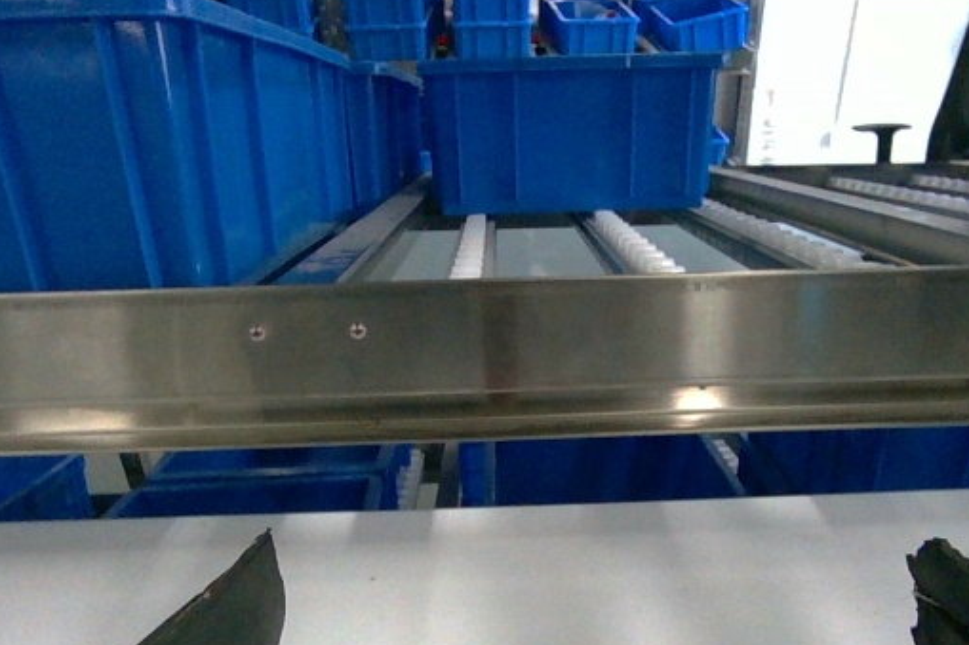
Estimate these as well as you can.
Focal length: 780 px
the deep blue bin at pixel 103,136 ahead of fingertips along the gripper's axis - 34.5 cm
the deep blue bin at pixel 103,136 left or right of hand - left
